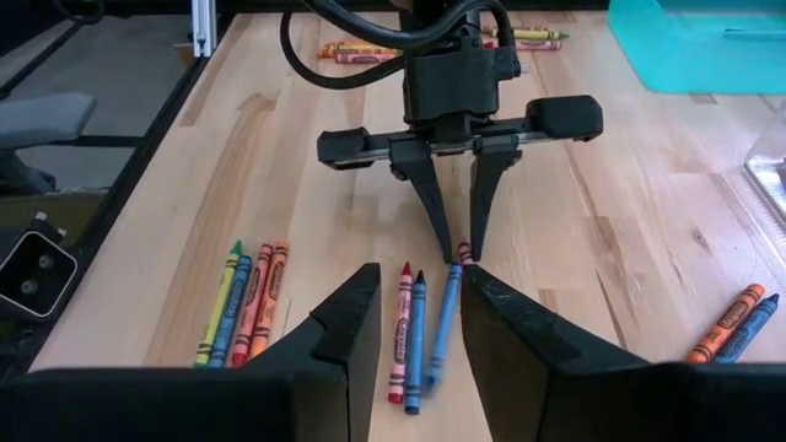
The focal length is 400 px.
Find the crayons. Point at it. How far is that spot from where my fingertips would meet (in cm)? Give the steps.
Where the fingertips would meet: pixel (427, 286), depth ≈ 10.9 cm
Crayons: pixel (419, 319), depth ≈ 24.9 cm
Forward = object depth − fingertip depth = 24.9 − 10.9 = 14.0 cm
Right of the fingertips ≈ 0.8 cm
Down from the fingertips ≈ 4.5 cm
Distance = √(forward² + right² + down²) = √(14.0² + 0.8² + 4.5²) = 14.7 cm
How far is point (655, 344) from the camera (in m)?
0.242
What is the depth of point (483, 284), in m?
0.091
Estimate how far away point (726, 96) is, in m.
0.396
